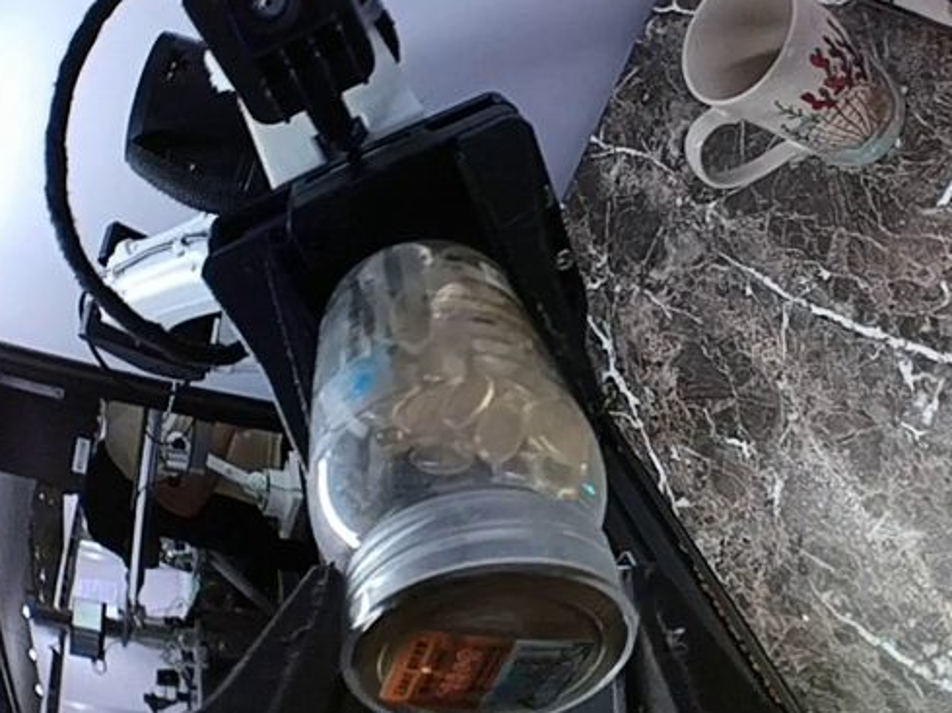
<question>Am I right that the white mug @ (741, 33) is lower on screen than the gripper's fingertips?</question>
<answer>no</answer>
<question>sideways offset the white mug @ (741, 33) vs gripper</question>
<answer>6.3 in right</answer>
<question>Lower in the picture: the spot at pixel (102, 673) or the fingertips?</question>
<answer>the spot at pixel (102, 673)</answer>
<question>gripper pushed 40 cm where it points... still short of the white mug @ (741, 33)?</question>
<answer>no</answer>
